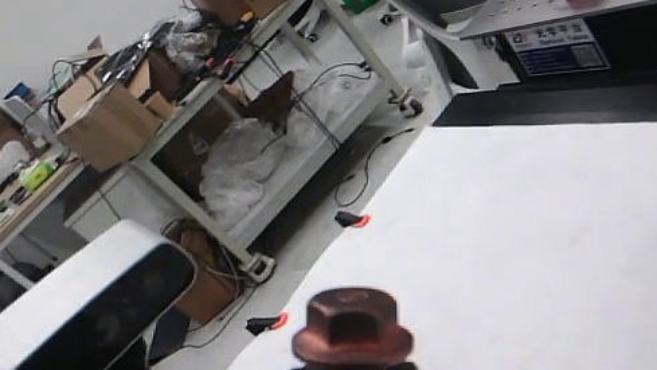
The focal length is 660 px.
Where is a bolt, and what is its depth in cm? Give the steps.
Position in the image: (352, 328)
Endpoints: (352, 365), (354, 289)
Size in pixels = sqrt((354 - 352)**2 + (365 - 289)**2) = 76 px
Actual size ~ 1.2 cm
Distance from the camera = focal length * actual size / size in pixels = 660 * 1.2 / 76 = 10.4 cm
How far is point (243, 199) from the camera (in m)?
2.699
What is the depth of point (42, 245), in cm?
312.5
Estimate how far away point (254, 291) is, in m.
2.595
